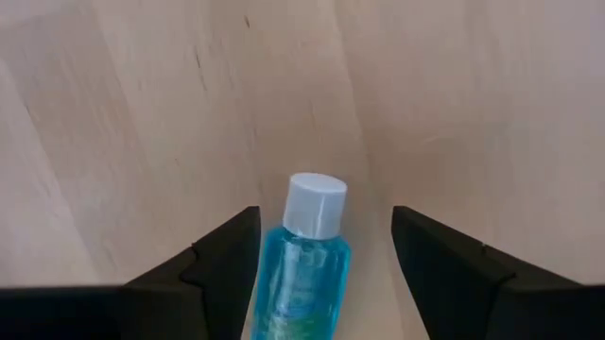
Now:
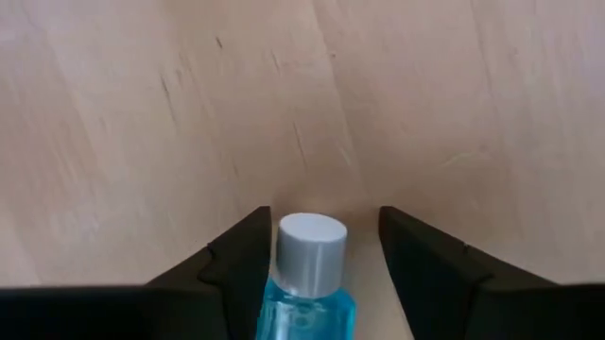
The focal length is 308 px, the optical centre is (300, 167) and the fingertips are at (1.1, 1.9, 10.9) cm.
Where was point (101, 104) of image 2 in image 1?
[140, 71]
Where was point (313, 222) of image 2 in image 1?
[318, 179]
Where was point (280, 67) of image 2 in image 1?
[299, 46]
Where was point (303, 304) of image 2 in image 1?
[307, 244]
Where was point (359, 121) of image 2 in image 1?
[364, 100]
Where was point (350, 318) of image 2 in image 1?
[345, 261]
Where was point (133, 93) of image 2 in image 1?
[169, 63]
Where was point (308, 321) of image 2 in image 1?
[310, 259]
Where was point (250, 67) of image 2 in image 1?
[274, 45]
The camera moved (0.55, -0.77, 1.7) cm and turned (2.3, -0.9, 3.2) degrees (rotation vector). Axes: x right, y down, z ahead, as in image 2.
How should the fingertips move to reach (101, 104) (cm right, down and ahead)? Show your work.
In image 1: (140, 71)
Lens distortion: small
Without the rotation = (140, 71) rotated by (-2.3, 0.9, -3.2) degrees = (143, 94)
Shift in x = 143 - 101 = 42 px
Pixels from centre = 143 - 300 = -157 px
Depth = (focal length * move right - pixels from centre * move ahead) / shift = (308 * 0.55 - (-157) * 1.7) / 42 = (169.4 - (-266.9)) / 42 = 436.3 / 42 = 10.4 cm
Right of the camera = (x - centre x) * depth / focal length = (101 - 300) * 10.4 / 308 = -6.7 cm
Down from the camera = (y - centre y) * depth / focal length = (104 - 167) * 10.4 / 308 = -2.1 cm
From the fingertips = (right, down, depth) - fingertips = (-6.7, -2.1, 10.4) - (1.1, 1.9, 10.9) = (-7.8, -4.0, -0.5) cm
Between the fingers? no
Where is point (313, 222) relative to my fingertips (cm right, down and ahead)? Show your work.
In image 1: (318, 179)
Lens distortion: small
Without the rotation = (318, 179) rotated by (-2.3, 0.9, -3.2) degrees = (324, 190)
Shift in y = 190 - 222 = -32 px
Pixels from centre = 190 - 167 = 23 px
Depth = (focal length * move down - pixels from centre * move ahead) / shift = (308 * (-0.77) - 23 * 1.7) / (-32) = (-237.16 - 39.1) / (-32) = -276.26 / (-32) = 8.6 cm
Right of the camera = (x - centre x) * depth / focal length = (313 - 300) * 8.6 / 308 = 0.4 cm
Down from the camera = (y - centre y) * depth / focal length = (222 - 167) * 8.6 / 308 = 1.5 cm
From the fingertips = (right, down, depth) - fingertips = (0.4, 1.5, 8.6) - (1.1, 1.9, 10.9) = (-0.7, -0.4, -2.3) cm
Between the fingers? maybe
